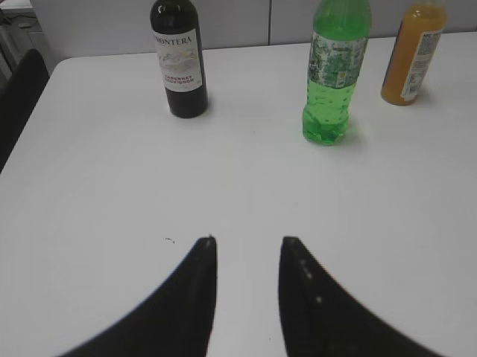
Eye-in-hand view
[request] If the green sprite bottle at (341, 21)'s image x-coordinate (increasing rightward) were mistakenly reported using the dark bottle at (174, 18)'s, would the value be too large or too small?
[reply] Too small
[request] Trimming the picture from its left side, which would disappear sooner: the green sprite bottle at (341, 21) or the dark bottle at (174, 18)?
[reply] The dark bottle
